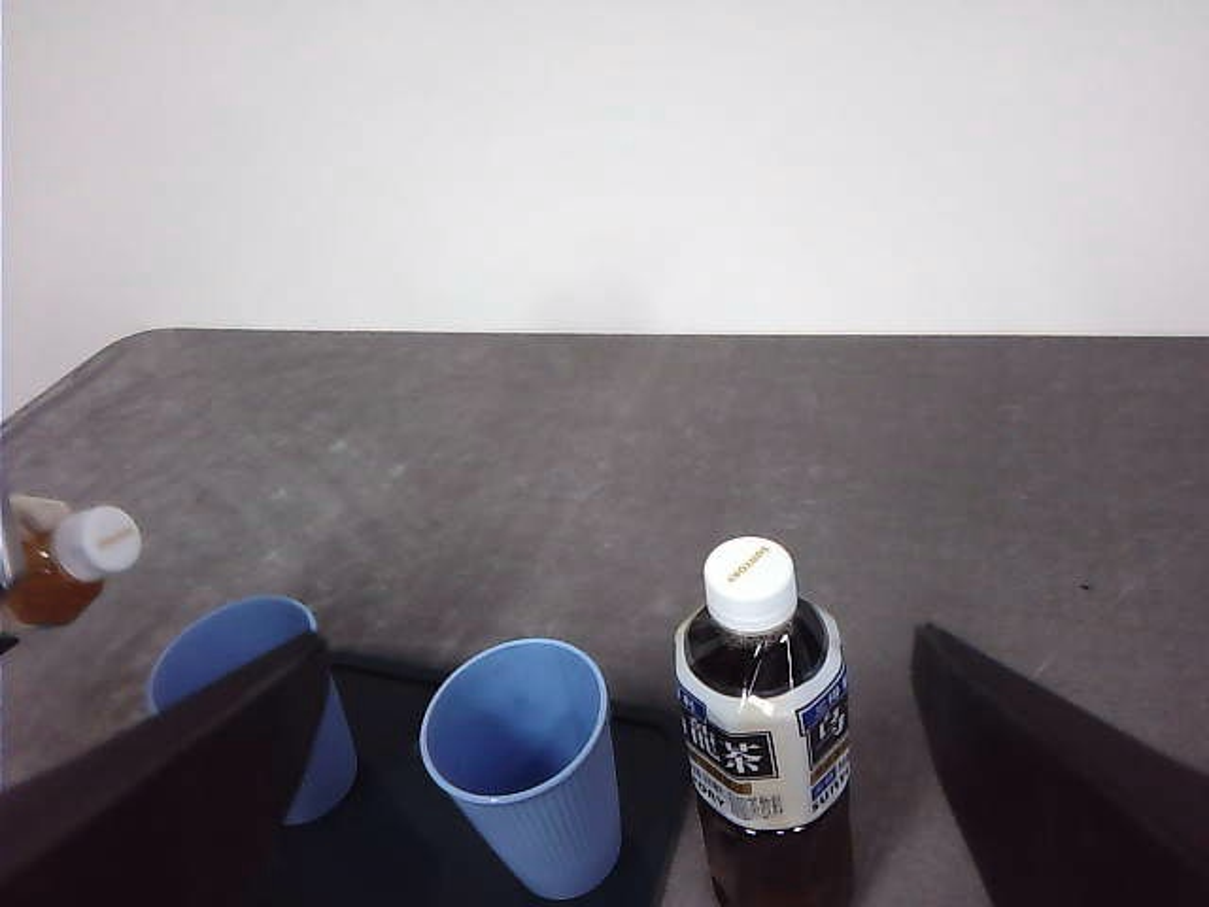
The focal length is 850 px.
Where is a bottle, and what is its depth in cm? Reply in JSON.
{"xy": [762, 675], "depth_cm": 28.8}
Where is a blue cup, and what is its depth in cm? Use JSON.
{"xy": [514, 732], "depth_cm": 42.1}
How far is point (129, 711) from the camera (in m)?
0.548
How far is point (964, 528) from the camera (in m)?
0.559
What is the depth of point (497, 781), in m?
0.417
